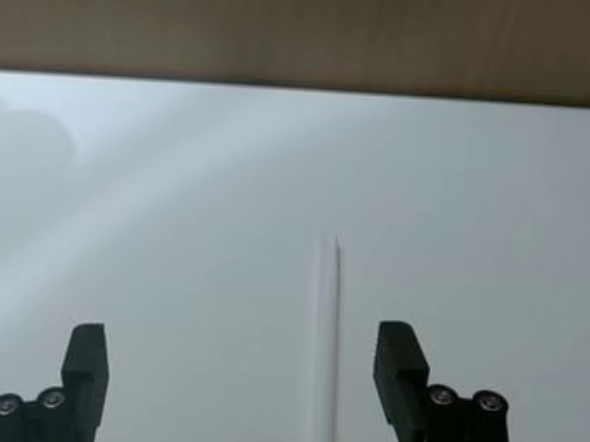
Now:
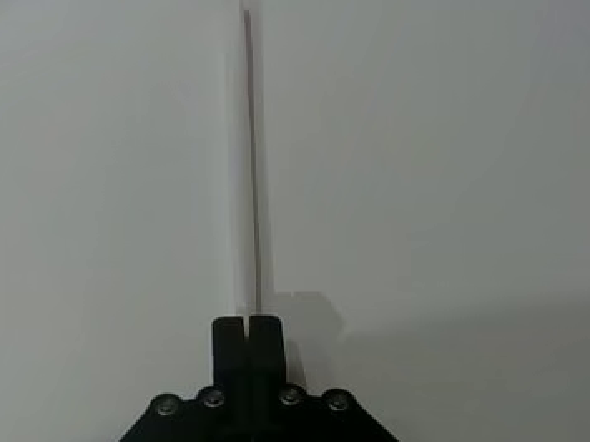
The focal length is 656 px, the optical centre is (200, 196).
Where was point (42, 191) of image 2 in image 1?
[132, 408]
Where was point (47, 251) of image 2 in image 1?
out of view
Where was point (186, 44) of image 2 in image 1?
[261, 272]
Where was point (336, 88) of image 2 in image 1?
hidden
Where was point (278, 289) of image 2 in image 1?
out of view
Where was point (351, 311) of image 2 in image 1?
out of view
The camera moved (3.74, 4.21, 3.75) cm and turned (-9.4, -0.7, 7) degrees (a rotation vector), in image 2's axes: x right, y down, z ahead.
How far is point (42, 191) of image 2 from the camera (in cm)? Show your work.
Match in image 1: (132, 408)
Lens distortion: small
Without the rotation = (132, 408) rotated by (9.4, 0.7, -7) degrees = (161, 300)
Shift in x = 161 - 42 = 119 px
Pixels from centre = 161 - 200 = -39 px
Depth = (focal length · move right - pixels from centre · move ahead) / shift = (656 · 3.74 - (-39) · 3.75) / 119 = (2453.44 - (-146.25)) / 119 = 2599.69 / 119 = 21.8 cm
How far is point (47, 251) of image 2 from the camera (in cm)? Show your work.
Match in image 1: out of view, so can't triangulate
Depth ≈ 20.0 cm
